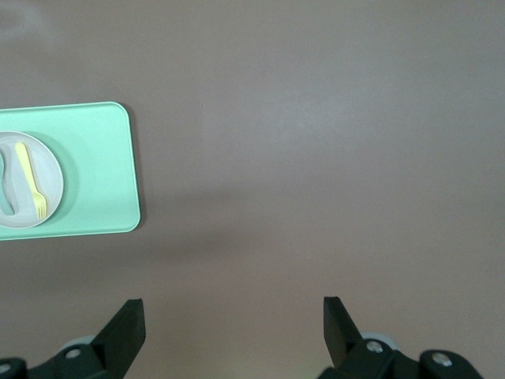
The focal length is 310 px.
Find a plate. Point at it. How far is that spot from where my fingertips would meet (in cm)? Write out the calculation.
Where the fingertips would meet: at (234, 302), depth ≈ 16.4 cm
Plate: at (49, 168), depth ≈ 62.1 cm
Ahead = object depth − fingertip depth = 62.1 − 16.4 = 45.7 cm
Right of the fingertips ≈ -41.0 cm
Down from the fingertips ≈ -10.5 cm
Distance = √(ahead² + right² + down²) = √(45.7² + (-41.0)² + (-10.5)²) = 62.3 cm
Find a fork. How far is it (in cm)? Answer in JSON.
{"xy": [32, 181], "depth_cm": 62.3}
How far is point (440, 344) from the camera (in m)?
0.678
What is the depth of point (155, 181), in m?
0.631
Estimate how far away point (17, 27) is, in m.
0.591
